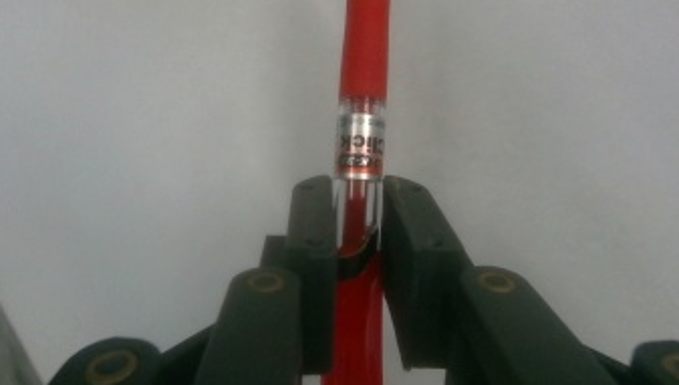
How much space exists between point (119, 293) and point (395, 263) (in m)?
0.096

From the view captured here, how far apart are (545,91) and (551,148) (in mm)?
20

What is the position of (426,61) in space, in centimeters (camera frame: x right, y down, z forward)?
(3.0, -4.6, 15.5)

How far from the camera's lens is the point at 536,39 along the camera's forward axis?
0.524 feet

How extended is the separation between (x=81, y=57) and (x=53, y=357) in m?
0.097

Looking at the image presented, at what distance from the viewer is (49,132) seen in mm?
138

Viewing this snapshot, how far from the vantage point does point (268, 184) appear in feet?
0.471

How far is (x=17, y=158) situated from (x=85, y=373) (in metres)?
0.114

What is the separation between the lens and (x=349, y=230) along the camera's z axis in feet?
0.306

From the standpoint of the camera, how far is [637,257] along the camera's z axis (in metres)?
0.152

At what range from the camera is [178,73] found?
0.476ft

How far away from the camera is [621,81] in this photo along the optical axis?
0.161 meters

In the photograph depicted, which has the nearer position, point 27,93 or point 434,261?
point 434,261

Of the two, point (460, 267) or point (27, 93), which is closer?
point (460, 267)

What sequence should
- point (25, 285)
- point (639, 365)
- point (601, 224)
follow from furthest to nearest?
point (601, 224) > point (25, 285) > point (639, 365)

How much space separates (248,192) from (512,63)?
10.3cm

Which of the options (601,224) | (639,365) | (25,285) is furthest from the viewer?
(601,224)

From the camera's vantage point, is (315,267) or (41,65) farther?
(41,65)

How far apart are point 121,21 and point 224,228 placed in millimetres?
80

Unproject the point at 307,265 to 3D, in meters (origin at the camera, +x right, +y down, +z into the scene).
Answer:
(-0.005, 0.012, 0.073)

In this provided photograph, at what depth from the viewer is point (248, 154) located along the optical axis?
144 millimetres

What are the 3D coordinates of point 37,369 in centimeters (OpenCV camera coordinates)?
(-9.2, 5.4, 12.9)

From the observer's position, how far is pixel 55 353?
0.130 m
